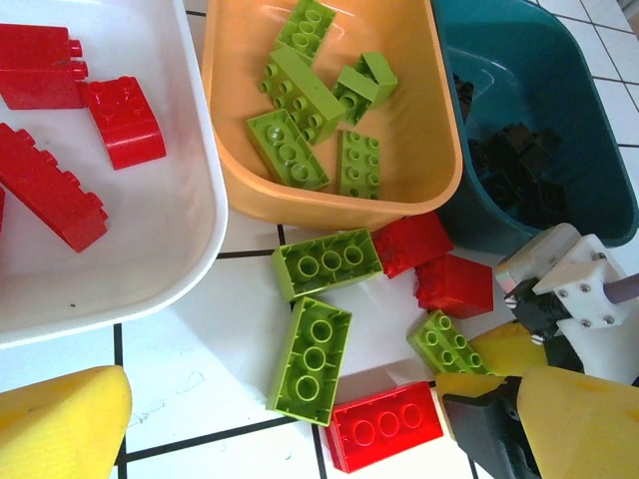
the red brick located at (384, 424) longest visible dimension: 66 millimetres
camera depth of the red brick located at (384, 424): 219 millimetres
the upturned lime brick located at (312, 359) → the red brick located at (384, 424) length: 54 millimetres
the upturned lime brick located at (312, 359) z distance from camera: 223 millimetres
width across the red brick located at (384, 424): 33 millimetres
